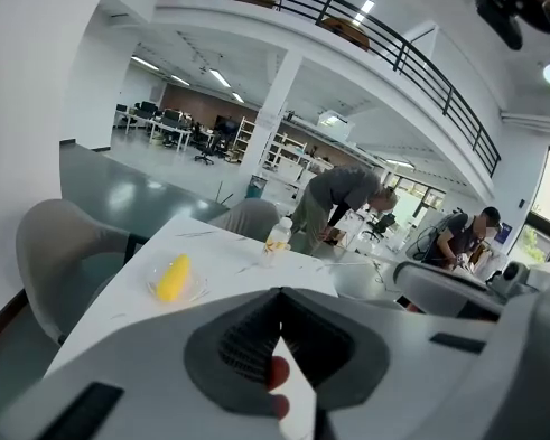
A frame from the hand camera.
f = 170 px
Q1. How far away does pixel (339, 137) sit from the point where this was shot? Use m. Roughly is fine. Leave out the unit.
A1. 2.1

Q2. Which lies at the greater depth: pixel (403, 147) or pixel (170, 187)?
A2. pixel (403, 147)

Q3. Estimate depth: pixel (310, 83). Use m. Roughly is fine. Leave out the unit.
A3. 2.6

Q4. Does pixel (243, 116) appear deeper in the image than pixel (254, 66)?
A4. Yep

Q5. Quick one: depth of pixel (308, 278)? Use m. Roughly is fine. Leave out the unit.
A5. 0.6

